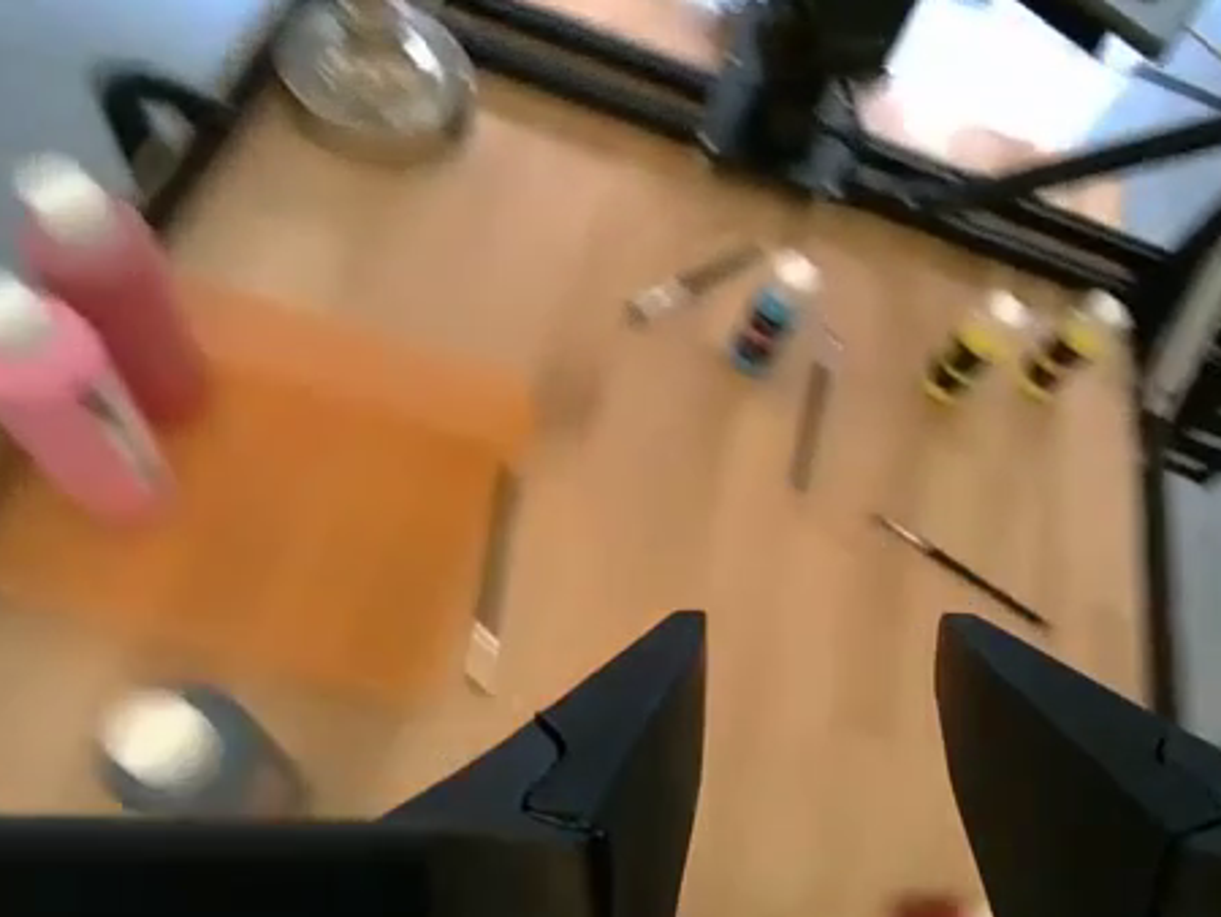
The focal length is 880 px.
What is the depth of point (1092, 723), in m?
0.075
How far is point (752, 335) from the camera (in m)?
0.601
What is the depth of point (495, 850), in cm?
4.1
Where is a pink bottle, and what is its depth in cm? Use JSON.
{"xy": [28, 354], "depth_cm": 35.5}
